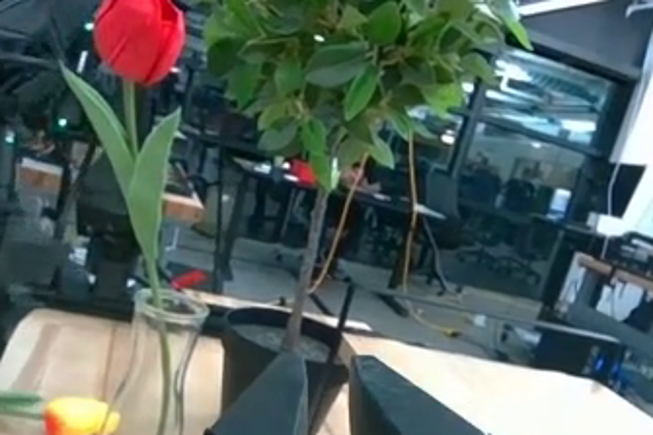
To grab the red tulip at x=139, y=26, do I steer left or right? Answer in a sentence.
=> In the photo, the red tulip at x=139, y=26 is found to the left of the gripper.
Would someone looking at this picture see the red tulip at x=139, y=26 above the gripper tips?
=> Yes.
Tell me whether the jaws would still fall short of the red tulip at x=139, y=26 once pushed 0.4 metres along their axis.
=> No.
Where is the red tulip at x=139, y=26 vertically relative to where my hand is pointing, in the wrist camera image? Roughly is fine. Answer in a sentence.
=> In the gripper's frame, the red tulip at x=139, y=26 sits relative to its pointing line, up or down, at 0.06 metres up.
